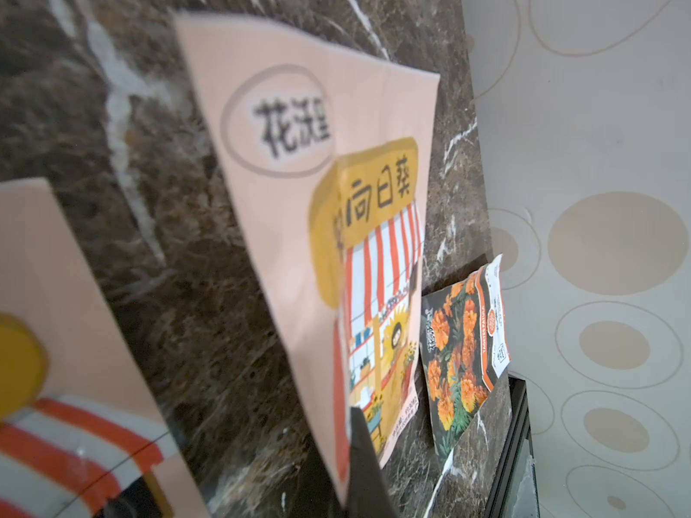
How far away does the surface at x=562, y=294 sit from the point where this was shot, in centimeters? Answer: 34.9 centimeters.
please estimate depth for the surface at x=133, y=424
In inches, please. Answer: 2.9 inches.
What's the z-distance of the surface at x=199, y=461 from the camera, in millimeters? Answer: 88 millimeters.
